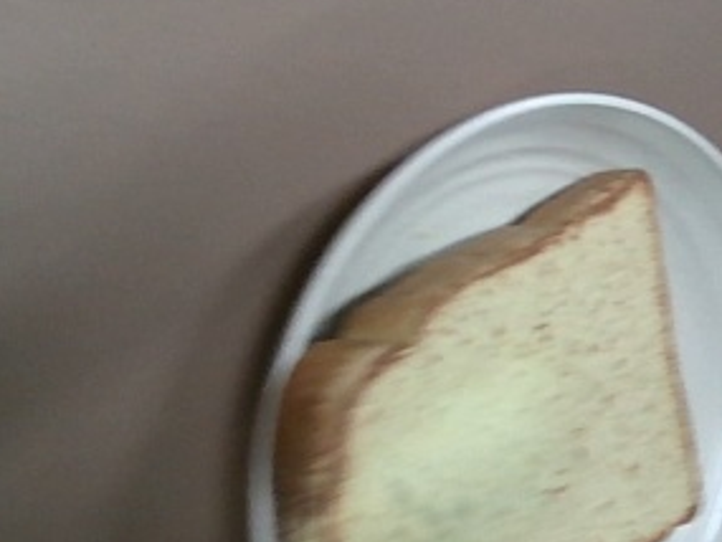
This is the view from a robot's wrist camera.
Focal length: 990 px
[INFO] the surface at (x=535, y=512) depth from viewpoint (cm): 26.3
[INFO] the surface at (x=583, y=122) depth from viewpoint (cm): 28.8
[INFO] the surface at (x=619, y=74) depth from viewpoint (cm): 31.1
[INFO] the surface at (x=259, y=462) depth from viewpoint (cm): 23.7
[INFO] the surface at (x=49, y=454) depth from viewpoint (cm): 22.7
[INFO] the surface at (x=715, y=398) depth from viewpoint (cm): 32.6
